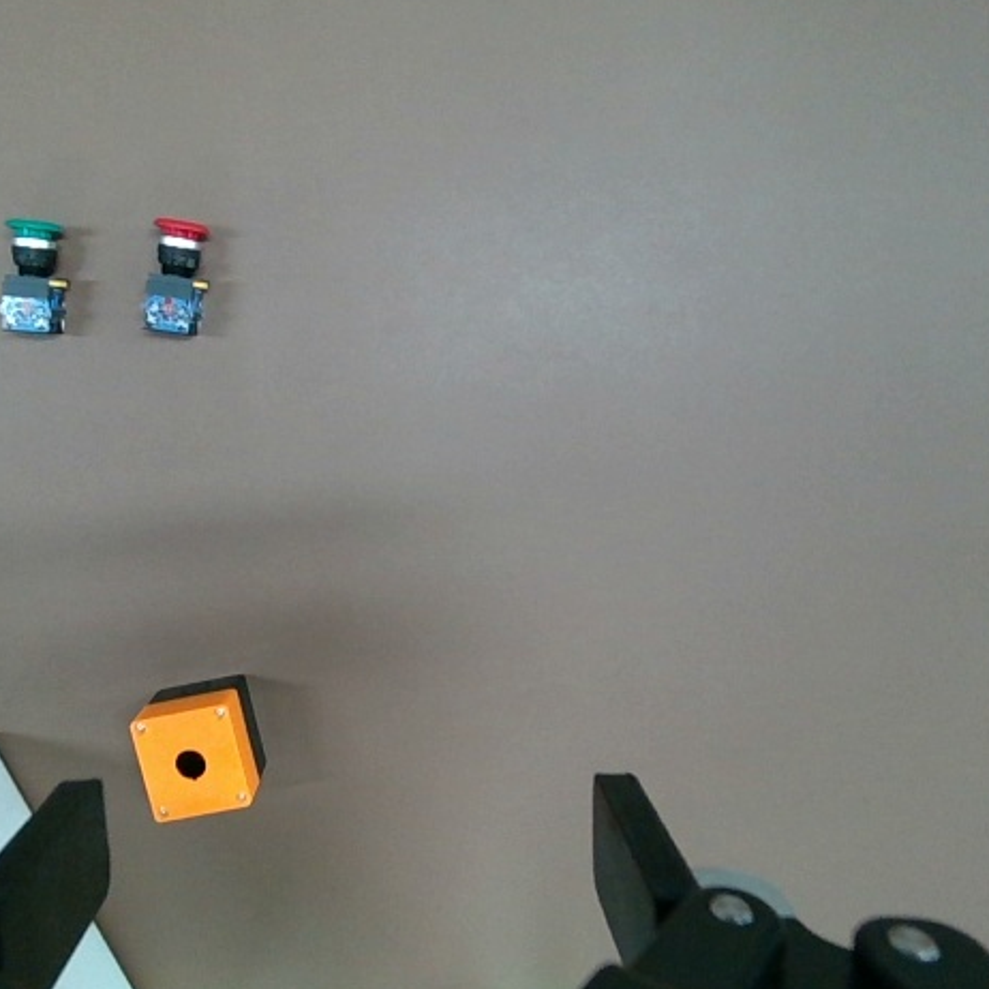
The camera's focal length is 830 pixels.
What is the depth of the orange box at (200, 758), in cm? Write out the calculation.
Real size ≈ 9.6 cm
Edges: (185, 685), (211, 813)
Apparent size = √((211 - 185)² + (813 - 685)²) = 131 px
Distance from the camera = focal length × real size / apparent size = 830 × 9.6 / 131 = 60.8 cm
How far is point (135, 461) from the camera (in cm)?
62.3
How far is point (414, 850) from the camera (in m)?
0.661
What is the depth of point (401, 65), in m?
0.581
